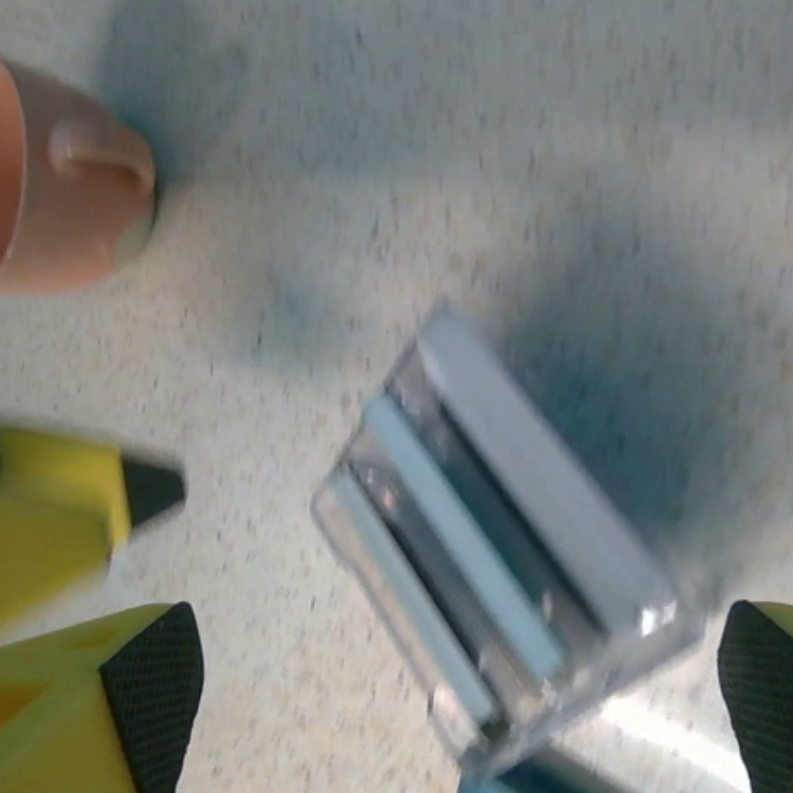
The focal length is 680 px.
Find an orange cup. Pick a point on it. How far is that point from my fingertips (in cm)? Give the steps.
Where the fingertips would meet: at (460, 636), depth ≈ 9.3 cm
Orange cup: at (42, 180), depth ≈ 30.3 cm
Forward = object depth - fingertip depth = 30.3 - 9.3 = 21.0 cm
Right of the fingertips ≈ -18.6 cm
Down from the fingertips ≈ -12.7 cm
Distance = sqrt(forward^2 + right^2 + down^2) = sqrt(21.0^2 + (-18.6)^2 + (-12.7)^2) = 30.8 cm
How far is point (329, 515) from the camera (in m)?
0.226
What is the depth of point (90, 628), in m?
0.082
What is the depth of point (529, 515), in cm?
15.9
